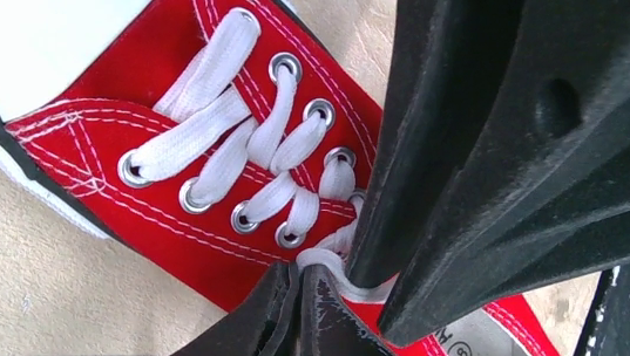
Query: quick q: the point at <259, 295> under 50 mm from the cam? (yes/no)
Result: no
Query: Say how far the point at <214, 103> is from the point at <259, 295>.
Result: 52 mm
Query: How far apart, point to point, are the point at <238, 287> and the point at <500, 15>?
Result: 93 mm
